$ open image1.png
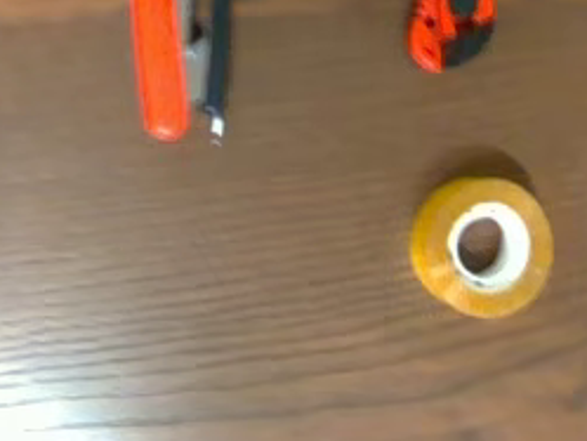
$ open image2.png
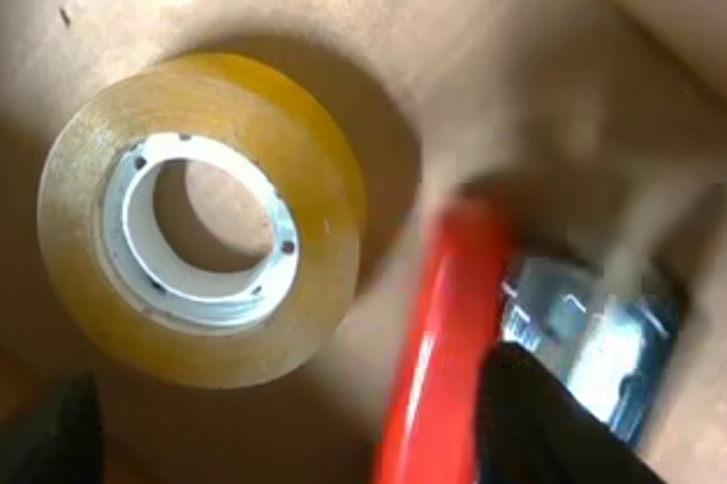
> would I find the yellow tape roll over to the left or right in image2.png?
left
